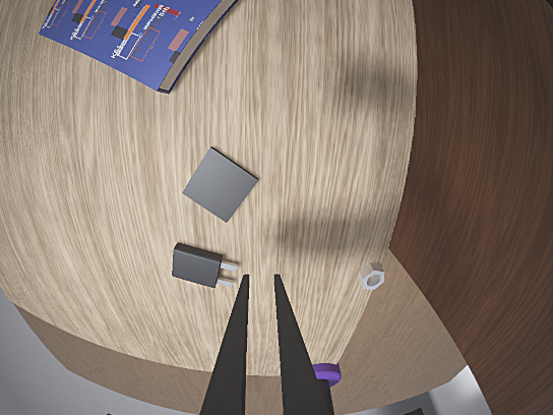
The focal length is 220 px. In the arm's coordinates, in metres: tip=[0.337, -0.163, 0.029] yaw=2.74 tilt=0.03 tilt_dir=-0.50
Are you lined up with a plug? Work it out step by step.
Plug: pixel (199, 265)
Spot straight below the gripper: (262, 239)
Offset right in the picture ≈ -0.061 m
Offset up in the picture ≈ -0.023 m
Picture right, in the arm's axes = (cos(yaw), sin(yaw)) = (cos(2.74), sin(2.74)) = (-0.920, 0.391)
Picture up, in the arm's axes = (-sin(yaw), cos(yaw)) = (-0.391, -0.920)
Move = offset right × picture right + offset up × picture up = -0.061 × (-0.920, 0.391) + (-0.023) × (-0.391, -0.920) = (0.065, -0.003) m
Target = tip + move = (0.337, -0.163) + (0.065, -0.003) = (0.402, -0.166) m
Distance to move = √(0.065² + (-0.003)²) = 0.065 m
Lined up (within 0.02 m)? 0.065 ≥ 0.02, so no
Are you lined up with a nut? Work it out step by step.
Nut: pixel (373, 280)
Spot straight below the gripper: (262, 239)
Offset right in the picture ≈ 0.123 m
Offset up in the picture ≈ -0.053 m
Picture right, in the arm's axes = (cos(yaw), sin(yaw)) = (cos(2.74), sin(2.74)) = (-0.920, 0.391)
Picture up, in the arm's axes = (-sin(yaw), cos(yaw)) = (-0.391, -0.920)
Move = offset right × picture right + offset up × picture up = 0.123 × (-0.920, 0.391) + (-0.053) × (-0.391, -0.920) = (-0.092, 0.097) m
Target = tip + move = (0.337, -0.163) + (-0.092, 0.097) = (0.245, -0.066) m
Distance to move = √((-0.092)² + 0.097²) = 0.134 m
Lined up (within 0.02 m)? 0.134 ≥ 0.02, so no
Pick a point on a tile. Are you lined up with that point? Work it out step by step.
Tile: pixel (220, 184)
Spot straight below the gripper: (262, 239)
Offset right in the picture ≈ -0.034 m
Offset up in the picture ≈ 0.055 m
Picture right, in the arm's axes = (cos(yaw), sin(yaw)) = (cos(2.74), sin(2.74)) = (-0.920, 0.391)
Picture up, in the arm's axes = (-sin(yaw), cos(yaw)) = (-0.391, -0.920)
Move = offset right × picture right + offset up × picture up = -0.034 × (-0.920, 0.391) + 0.055 × (-0.391, -0.920) = (0.010, -0.064) m
Target = tip + move = (0.337, -0.163) + (0.010, -0.064) = (0.347, -0.227) m
Distance to move = √(0.010² + (-0.064)²) = 0.065 m
Lined up (within 0.02 m)? 0.065 ≥ 0.02, so no
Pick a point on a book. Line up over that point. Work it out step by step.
Book: pixel (146, 23)
Spot straight below the gripper: (262, 239)
Offset right in the picture ≈ -0.085 m
Offset up in the picture ≈ 0.194 m
Picture right, in the arm's axes = (cos(yaw), sin(yaw)) = (cos(2.74), sin(2.74)) = (-0.920, 0.391)
Picture up, in the arm's axes = (-sin(yaw), cos(yaw)) = (-0.391, -0.920)
Move = offset right × picture right + offset up × picture up = -0.085 × (-0.920, 0.391) + 0.194 × (-0.391, -0.920) = (0.002, -0.212) m
Target = tip + move = (0.337, -0.163) + (0.002, -0.212) = (0.339, -0.375) m
Distance to move = √(0.002² + (-0.212)²) = 0.212 m
Lined up to begin with (within 0.02 m)? 0.212 ≥ 0.02, so no
